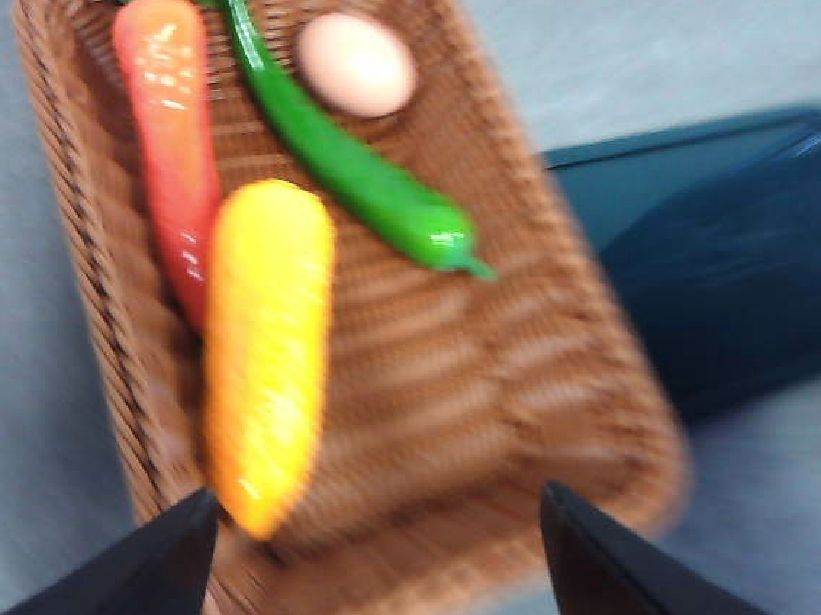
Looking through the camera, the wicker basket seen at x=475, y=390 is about 0.308 metres away.
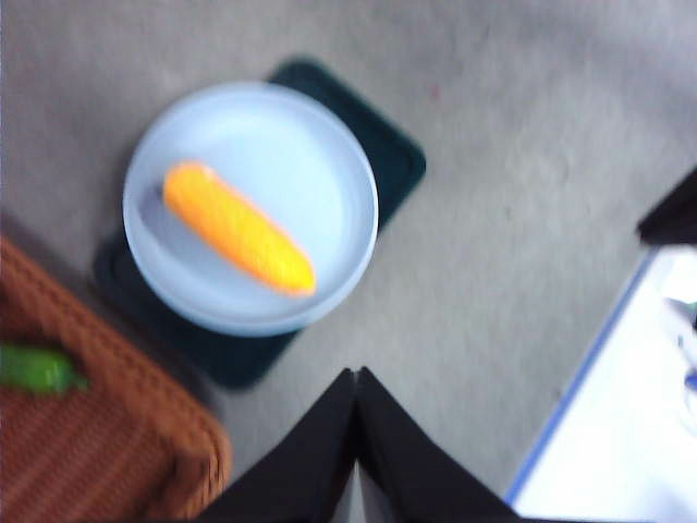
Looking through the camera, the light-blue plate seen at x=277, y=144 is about 0.452 metres away.
